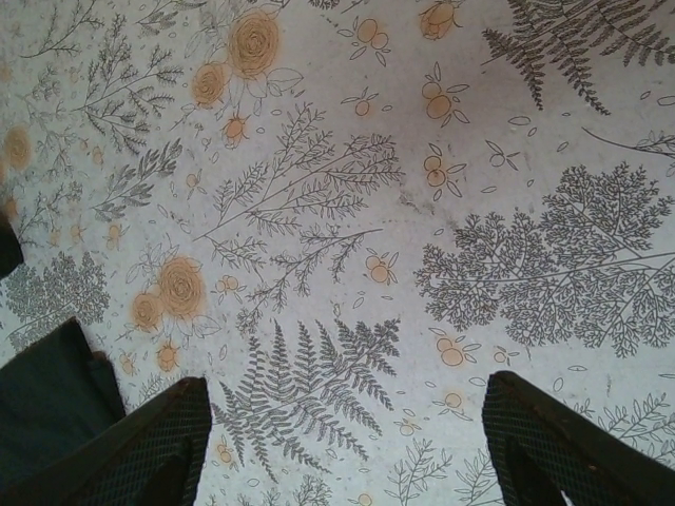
end effector to the black garment at (47, 406) axial - 176 millimeters
gripper centering move for the black garment at (47, 406) - 247 millimeters left / 194 millimeters down
